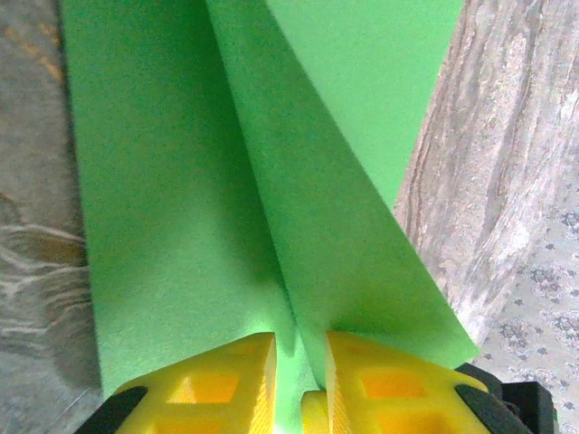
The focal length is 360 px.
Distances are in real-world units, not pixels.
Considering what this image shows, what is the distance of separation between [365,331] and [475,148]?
0.425 feet

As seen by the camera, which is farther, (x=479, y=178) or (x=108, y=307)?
(x=479, y=178)

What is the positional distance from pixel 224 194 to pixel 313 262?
0.084ft

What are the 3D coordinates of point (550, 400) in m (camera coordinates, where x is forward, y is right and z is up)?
(0.146, 0.107, -0.076)

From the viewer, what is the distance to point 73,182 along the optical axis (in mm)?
54

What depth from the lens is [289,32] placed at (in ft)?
0.227

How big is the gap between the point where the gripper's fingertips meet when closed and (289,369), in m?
0.041

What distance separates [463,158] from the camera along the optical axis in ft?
0.554

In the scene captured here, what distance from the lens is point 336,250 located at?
7.7 cm

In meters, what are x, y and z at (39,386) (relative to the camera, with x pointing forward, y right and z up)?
(0.063, -0.046, -0.030)

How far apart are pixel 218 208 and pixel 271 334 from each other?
0.034 m

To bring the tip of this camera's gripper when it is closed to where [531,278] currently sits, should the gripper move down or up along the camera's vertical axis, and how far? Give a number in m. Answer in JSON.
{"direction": "down", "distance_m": 0.075}

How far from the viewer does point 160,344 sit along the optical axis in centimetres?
7.8

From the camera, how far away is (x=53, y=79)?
4.7 cm

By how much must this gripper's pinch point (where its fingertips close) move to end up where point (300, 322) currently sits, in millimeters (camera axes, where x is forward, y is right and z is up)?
(10, 1, 5)

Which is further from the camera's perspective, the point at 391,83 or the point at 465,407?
the point at 391,83

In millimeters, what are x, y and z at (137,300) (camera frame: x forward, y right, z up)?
(69, -31, -16)

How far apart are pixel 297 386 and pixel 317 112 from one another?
0.116 m

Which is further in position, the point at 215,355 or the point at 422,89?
the point at 422,89

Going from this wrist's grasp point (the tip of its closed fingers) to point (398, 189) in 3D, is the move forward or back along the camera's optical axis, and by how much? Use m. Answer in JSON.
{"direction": "forward", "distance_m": 0.040}

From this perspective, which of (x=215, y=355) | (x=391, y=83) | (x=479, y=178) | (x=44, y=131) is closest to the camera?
(x=44, y=131)

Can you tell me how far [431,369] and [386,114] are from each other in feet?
0.229

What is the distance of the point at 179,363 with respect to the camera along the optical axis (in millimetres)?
72

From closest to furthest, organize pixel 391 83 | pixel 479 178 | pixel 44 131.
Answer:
pixel 44 131 < pixel 391 83 < pixel 479 178

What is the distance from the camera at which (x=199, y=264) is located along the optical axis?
76 millimetres

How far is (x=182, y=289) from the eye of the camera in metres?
0.076
